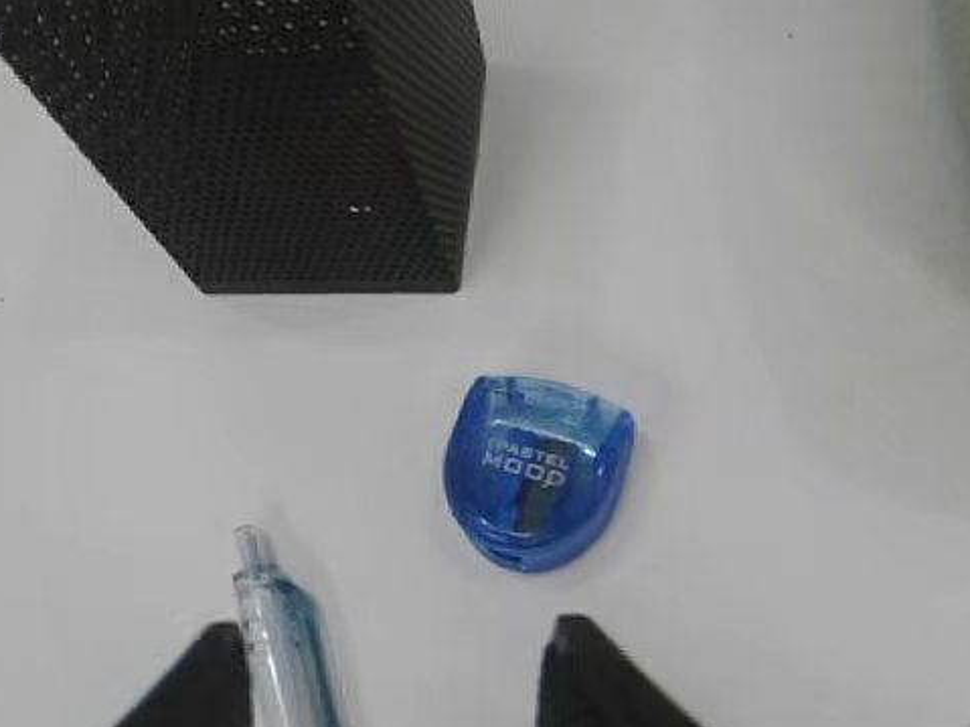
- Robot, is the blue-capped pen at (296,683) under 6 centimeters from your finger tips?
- nope
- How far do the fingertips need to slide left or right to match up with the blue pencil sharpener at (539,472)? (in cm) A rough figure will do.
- Best guess: 3 centimeters to the right.
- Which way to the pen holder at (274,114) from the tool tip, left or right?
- For the pen holder at (274,114), it's left.
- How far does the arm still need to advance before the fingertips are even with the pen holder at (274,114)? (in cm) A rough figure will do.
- Something like 10 centimeters.
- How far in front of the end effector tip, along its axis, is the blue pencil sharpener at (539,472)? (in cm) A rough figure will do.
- About 9 centimeters.
